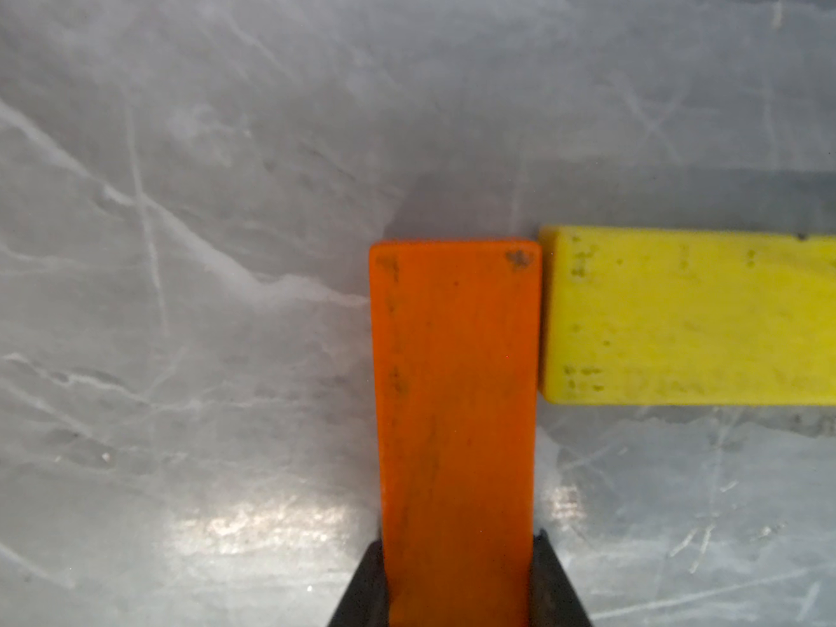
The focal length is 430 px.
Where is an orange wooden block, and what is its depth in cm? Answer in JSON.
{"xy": [452, 292], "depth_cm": 7.2}
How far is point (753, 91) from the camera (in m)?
0.08
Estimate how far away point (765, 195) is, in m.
0.09
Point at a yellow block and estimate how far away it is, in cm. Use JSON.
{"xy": [681, 316], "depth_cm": 7.5}
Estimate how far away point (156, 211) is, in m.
0.08
